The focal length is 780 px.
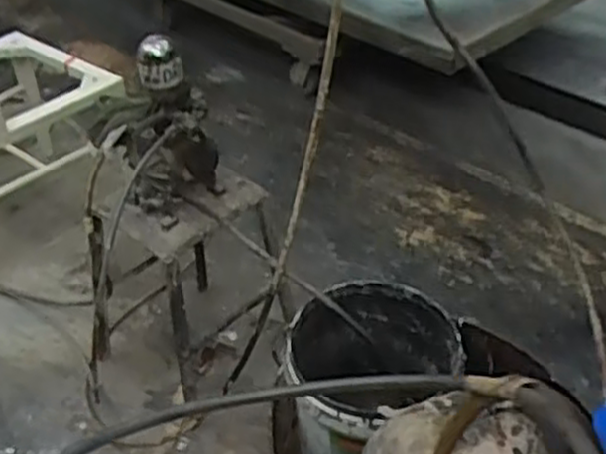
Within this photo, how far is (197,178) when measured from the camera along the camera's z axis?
1.480m

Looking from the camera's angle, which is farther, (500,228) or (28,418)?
(500,228)

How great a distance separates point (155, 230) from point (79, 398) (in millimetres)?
456

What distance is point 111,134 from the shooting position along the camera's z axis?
1387 millimetres

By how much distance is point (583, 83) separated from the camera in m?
2.430

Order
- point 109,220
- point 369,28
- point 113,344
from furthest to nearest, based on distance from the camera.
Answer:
point 369,28
point 113,344
point 109,220

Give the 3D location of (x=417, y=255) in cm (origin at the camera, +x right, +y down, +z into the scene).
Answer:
(29.6, 7.4, 205.2)

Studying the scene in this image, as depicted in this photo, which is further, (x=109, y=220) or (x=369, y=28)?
(x=369, y=28)

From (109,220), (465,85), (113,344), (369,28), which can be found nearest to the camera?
(109,220)

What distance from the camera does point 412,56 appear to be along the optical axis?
2.172 m

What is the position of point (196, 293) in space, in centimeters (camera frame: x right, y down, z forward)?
(-25.9, 16.3, 190.4)

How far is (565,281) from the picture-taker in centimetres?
197.3

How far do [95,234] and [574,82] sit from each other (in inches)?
62.94

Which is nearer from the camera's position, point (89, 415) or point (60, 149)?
point (89, 415)

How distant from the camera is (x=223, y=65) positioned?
8.599ft

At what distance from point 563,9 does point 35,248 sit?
1593 millimetres

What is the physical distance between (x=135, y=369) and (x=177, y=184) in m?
0.529

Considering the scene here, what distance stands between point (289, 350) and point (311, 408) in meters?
0.106

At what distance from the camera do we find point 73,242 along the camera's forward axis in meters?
2.060

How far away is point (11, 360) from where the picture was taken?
1.714 meters

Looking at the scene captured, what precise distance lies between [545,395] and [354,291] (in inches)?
39.68

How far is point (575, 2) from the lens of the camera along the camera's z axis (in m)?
2.238

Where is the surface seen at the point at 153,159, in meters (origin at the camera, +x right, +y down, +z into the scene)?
(-0.268, -0.121, 1.394)
